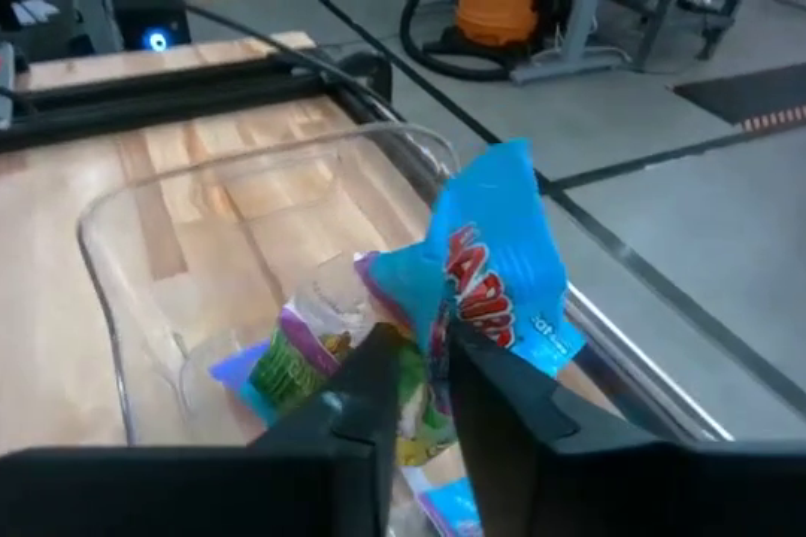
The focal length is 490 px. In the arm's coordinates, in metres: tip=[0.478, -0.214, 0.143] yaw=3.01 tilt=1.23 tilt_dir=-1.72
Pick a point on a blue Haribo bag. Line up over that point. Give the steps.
Blue Haribo bag: at (497, 276)
Spot straight below the gripper: below the picture
Gap right in the picture ≈ 0.012 m
Gap up in the picture ≈ 0.008 m
Picture right, in the arm's axes = (cos(yaw), sin(yaw)) = (cos(3.01), sin(3.01)) = (-0.991, 0.131)
Picture up, in the arm's axes = (-sin(yaw), cos(yaw)) = (-0.131, -0.991)
Move = gap right × picture right + gap up × picture up = 0.012 × (-0.991, 0.131) + 0.008 × (-0.131, -0.991) = (-0.013, -0.006) m
Target = tip + move = (0.478, -0.214) + (-0.013, -0.006) = (0.465, -0.220) m
Length of the move = √((-0.013)² + (-0.006)²) = 0.014 m
Lined up before moving (within 0.02 m)? 0.014 < 0.02, so yes
